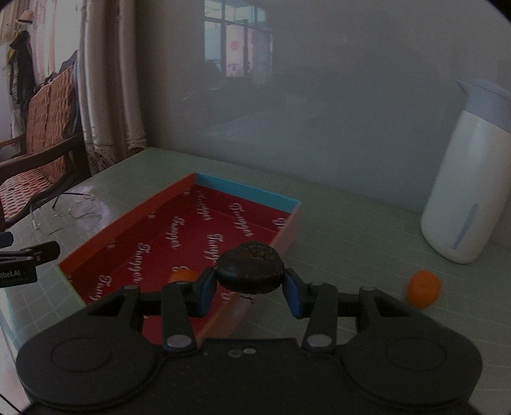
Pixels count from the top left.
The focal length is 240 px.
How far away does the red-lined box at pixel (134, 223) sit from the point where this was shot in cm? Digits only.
27.4
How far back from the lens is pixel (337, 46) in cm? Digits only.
32.0
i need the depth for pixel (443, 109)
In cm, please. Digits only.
27.3
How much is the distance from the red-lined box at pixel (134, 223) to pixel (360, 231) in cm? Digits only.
31.5
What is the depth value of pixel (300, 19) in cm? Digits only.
32.0
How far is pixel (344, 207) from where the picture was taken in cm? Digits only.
38.4
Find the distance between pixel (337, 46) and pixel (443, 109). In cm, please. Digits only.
21.5
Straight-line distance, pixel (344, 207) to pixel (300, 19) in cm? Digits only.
36.2
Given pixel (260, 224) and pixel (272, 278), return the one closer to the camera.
pixel (272, 278)
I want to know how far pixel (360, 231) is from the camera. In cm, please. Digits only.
33.3
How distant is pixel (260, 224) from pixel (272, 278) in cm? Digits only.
22.0
